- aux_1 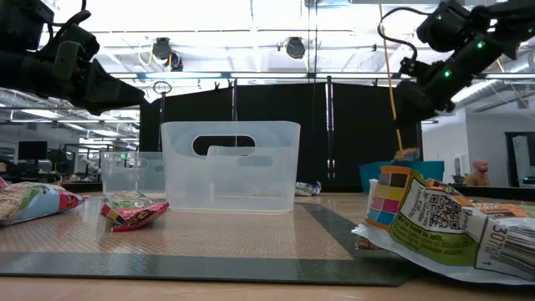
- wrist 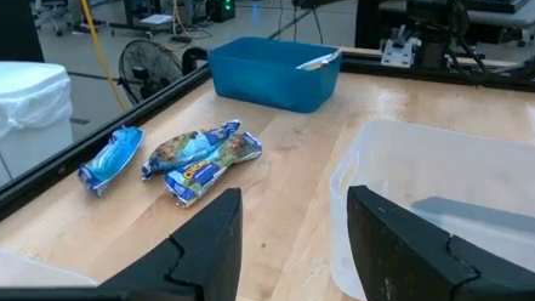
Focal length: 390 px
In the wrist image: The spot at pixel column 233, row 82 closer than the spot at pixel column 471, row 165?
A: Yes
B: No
B
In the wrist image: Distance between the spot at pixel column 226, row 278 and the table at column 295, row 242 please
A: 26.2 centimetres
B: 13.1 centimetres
A
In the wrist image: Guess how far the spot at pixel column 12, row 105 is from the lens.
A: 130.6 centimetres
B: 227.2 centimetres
A
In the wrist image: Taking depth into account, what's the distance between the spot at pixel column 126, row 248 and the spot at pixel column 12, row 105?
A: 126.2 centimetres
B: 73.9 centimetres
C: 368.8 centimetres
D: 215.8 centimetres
A
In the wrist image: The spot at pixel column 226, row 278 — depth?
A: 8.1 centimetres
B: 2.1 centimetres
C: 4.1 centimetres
A
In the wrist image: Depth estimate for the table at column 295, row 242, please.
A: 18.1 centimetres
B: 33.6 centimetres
B
